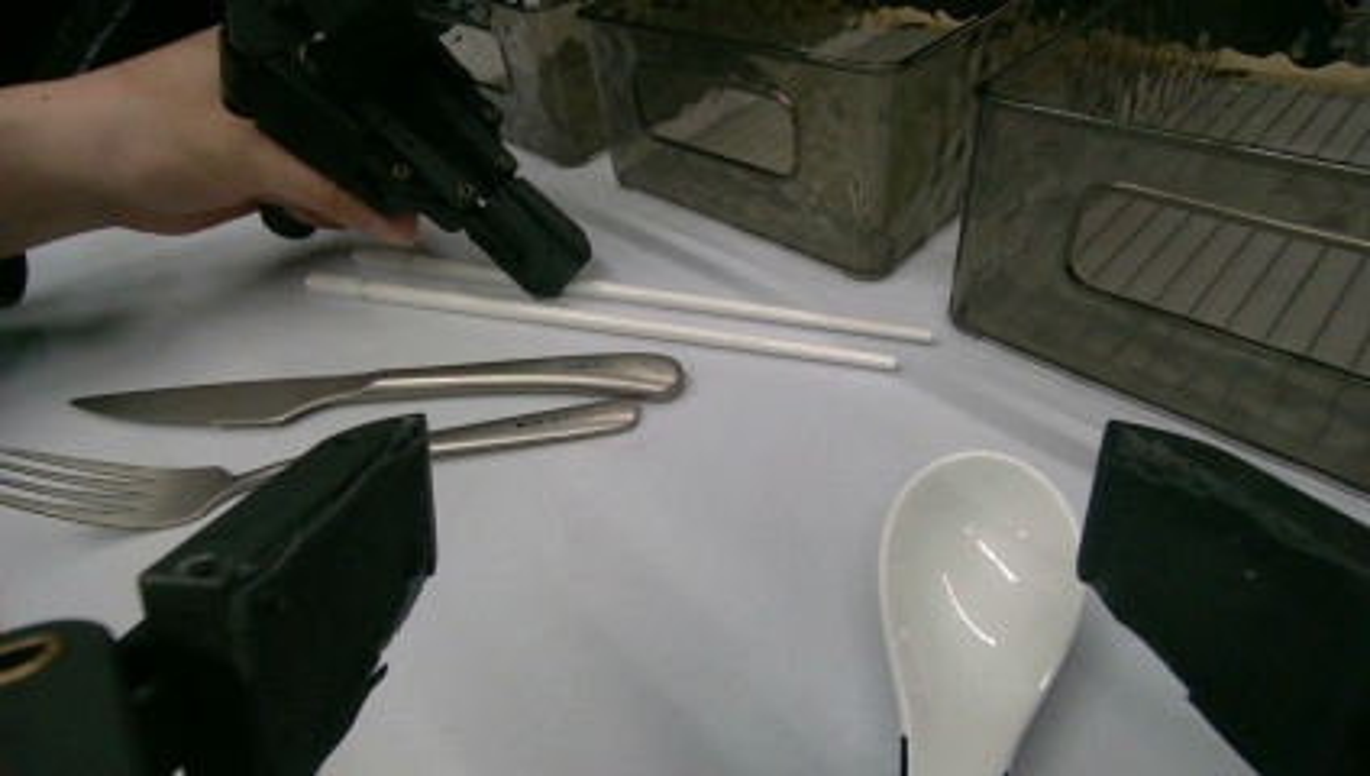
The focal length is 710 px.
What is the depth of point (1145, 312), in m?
0.181
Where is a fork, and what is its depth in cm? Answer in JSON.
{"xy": [111, 493], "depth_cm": 22.0}
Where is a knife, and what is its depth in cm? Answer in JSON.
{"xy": [634, 376], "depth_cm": 22.7}
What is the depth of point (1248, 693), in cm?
7.1
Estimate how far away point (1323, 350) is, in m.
0.200
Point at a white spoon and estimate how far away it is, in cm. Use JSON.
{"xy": [983, 590], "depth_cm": 15.1}
